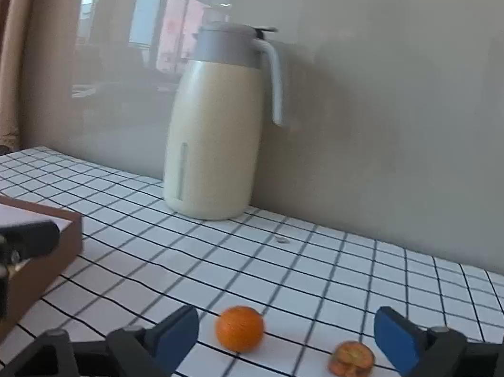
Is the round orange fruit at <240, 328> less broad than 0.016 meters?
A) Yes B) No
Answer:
B
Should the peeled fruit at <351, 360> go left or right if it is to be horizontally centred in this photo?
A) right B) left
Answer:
B
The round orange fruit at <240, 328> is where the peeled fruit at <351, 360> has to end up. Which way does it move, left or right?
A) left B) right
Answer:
A
